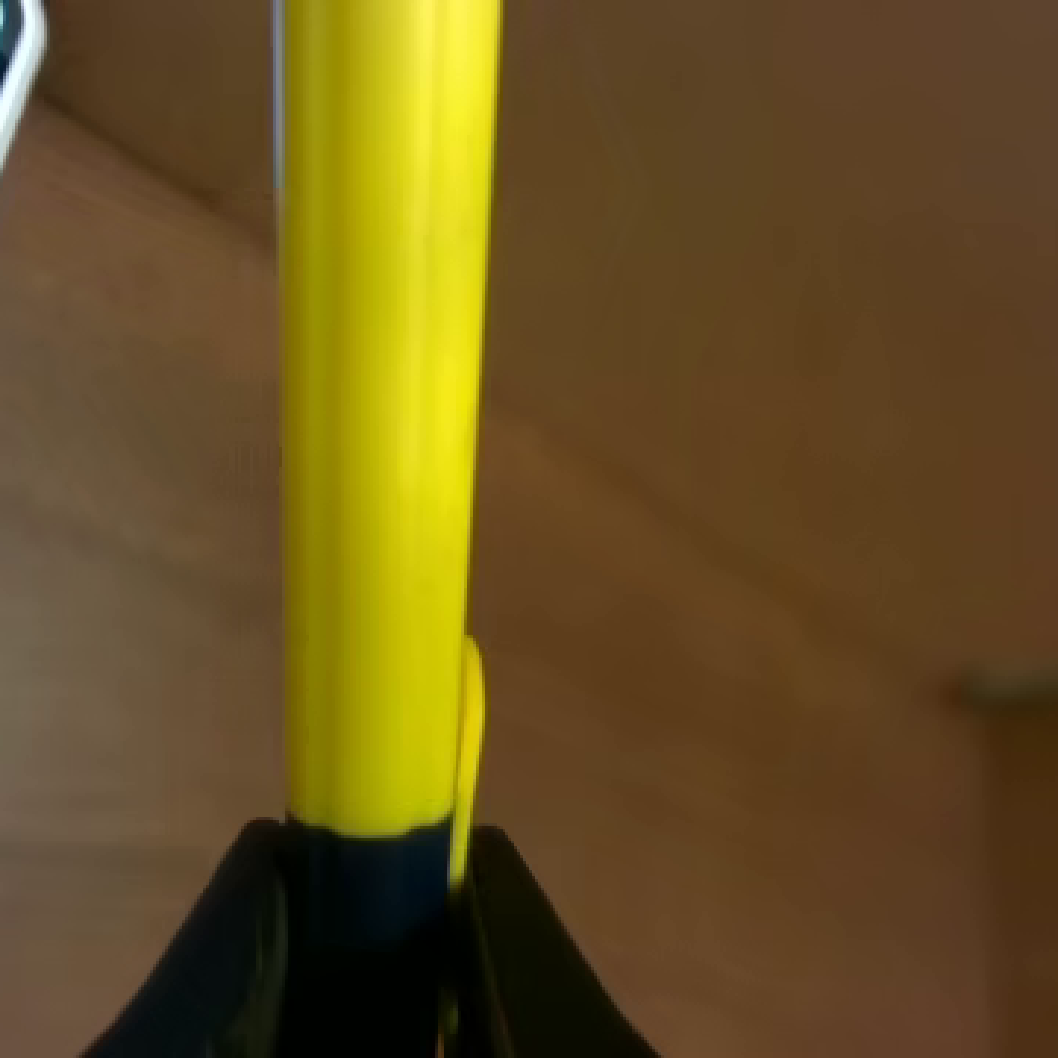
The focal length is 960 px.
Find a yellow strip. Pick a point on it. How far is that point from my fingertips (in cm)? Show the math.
Where the fingertips would meet: pixel (386, 875), depth ≈ 9.5 cm
Yellow strip: pixel (386, 57), depth ≈ 5.7 cm
Ahead = object depth − fingertip depth = 5.7 − 9.5 = -3.8 cm
Right of the fingertips ≈ 0.0 cm
Down from the fingertips ≈ -6.3 cm
Distance = √(ahead² + right² + down²) = √((-3.8)² + 0.0² + (-6.3)²) = 7.4 cm
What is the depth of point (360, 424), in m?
0.064
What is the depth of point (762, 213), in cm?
35.4
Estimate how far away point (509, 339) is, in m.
0.448
